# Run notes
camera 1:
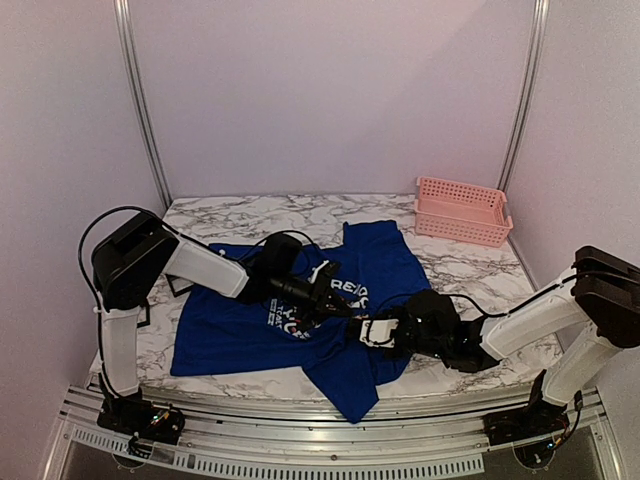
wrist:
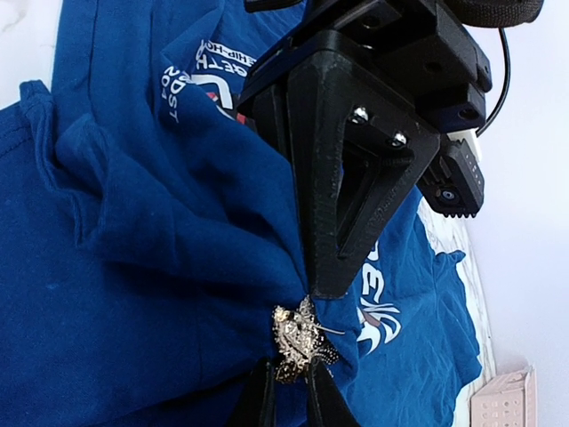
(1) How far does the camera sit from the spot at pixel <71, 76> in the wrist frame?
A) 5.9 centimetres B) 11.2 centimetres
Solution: B
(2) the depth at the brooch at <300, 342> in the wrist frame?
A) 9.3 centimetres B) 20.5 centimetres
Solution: A
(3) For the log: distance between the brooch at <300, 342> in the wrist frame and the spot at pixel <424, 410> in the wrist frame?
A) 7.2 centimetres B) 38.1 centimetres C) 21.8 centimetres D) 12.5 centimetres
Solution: C
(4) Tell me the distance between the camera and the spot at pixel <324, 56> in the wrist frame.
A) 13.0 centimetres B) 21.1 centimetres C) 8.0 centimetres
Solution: C
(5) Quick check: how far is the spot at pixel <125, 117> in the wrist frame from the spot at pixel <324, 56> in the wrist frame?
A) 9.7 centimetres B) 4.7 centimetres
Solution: A
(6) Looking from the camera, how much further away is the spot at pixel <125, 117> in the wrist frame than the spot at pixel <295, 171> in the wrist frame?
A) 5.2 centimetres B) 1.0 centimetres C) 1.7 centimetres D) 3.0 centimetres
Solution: D
